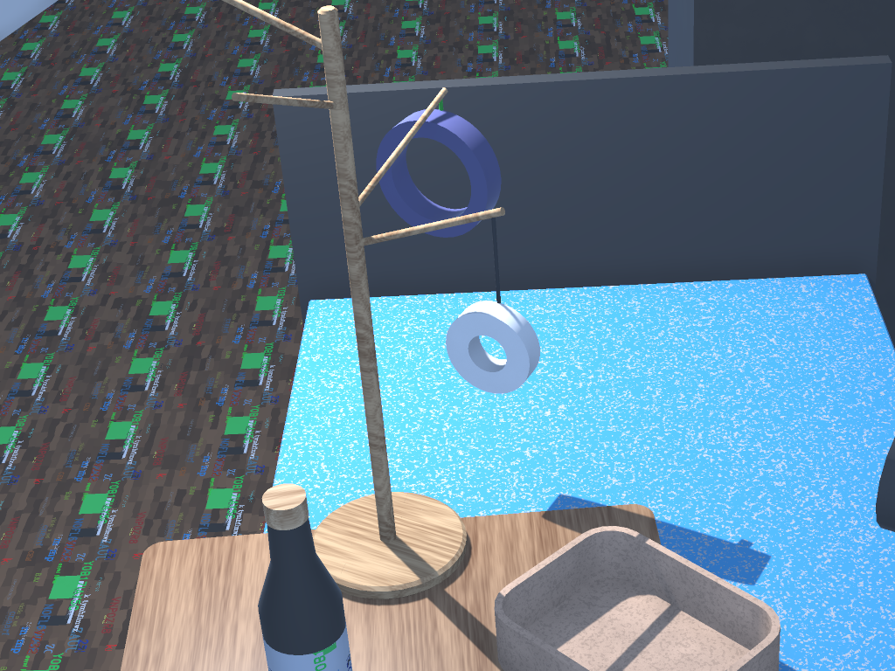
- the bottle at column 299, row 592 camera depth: 113 cm
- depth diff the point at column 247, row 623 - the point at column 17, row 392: -209 cm
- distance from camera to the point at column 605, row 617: 133 cm
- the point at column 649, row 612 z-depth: 133 cm
